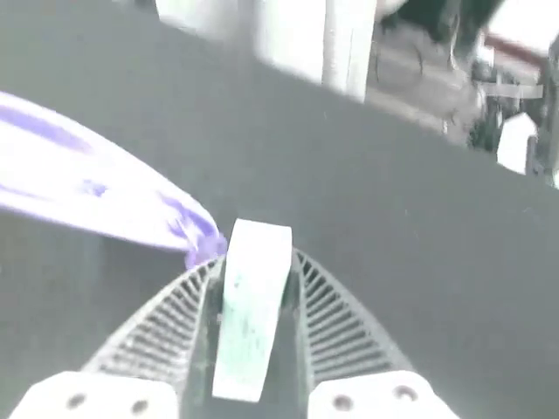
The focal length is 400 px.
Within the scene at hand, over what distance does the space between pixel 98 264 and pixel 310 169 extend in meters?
0.207

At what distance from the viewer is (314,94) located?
1.383 feet

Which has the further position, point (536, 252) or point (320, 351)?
point (536, 252)

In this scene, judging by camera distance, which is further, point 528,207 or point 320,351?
point 528,207

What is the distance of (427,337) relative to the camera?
322mm

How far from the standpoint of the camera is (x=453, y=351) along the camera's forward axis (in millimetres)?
317

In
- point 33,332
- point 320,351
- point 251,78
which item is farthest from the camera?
point 251,78

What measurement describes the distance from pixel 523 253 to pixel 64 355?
392 millimetres

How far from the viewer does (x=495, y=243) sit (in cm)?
35.9

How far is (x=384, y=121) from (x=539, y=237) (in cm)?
17.9

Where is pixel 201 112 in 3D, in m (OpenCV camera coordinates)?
(-0.075, -0.094, 0.403)

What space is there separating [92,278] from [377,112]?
0.314 m

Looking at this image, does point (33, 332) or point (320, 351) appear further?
point (33, 332)

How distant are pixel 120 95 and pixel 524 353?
43.3cm

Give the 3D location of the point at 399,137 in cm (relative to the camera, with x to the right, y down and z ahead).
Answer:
(12.7, -6.8, 40.3)

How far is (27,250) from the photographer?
33.4cm

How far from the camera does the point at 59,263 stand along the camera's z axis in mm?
331

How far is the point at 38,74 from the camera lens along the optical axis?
1.342 feet

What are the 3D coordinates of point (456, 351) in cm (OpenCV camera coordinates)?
(14.5, 11.7, 31.7)

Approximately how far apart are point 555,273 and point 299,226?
229 millimetres

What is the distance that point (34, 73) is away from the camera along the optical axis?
409mm

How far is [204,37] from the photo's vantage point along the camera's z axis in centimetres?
44.3

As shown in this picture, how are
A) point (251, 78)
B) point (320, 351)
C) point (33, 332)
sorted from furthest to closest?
point (251, 78) > point (33, 332) > point (320, 351)
